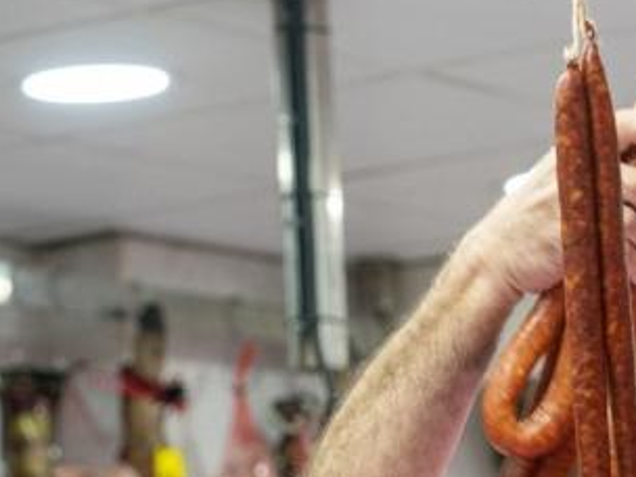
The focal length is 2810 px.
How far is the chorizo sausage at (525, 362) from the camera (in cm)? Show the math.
Edge pixels: (538, 297), (546, 454)
True size ≈ 10.8 cm
Size in pixels = √((546 - 538)² + (454 - 297)²) = 157 px
Depth = focal length × true size / size in pixels = 2810 × 10.8 / 157 = 193.3 cm
